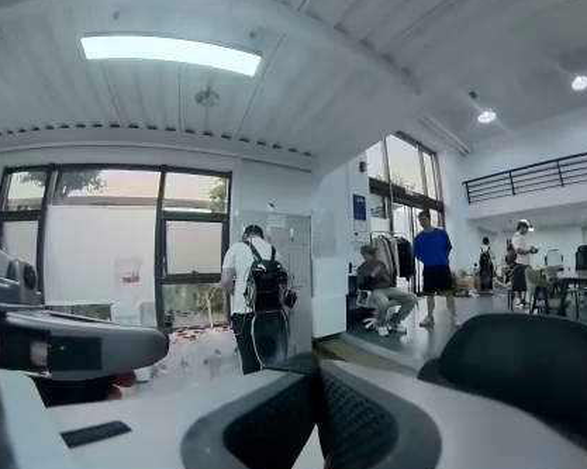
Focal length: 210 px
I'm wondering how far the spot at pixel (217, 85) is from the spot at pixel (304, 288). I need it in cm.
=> About 241.8cm apart.
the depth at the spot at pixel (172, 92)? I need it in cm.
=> Around 186.3cm.
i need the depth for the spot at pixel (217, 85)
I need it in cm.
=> That's 185.1cm.
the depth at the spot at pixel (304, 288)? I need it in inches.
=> I'd estimate 101.7in.
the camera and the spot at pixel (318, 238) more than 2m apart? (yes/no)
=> yes
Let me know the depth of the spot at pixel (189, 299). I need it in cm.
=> Roughly 273.9cm from the viewpoint.
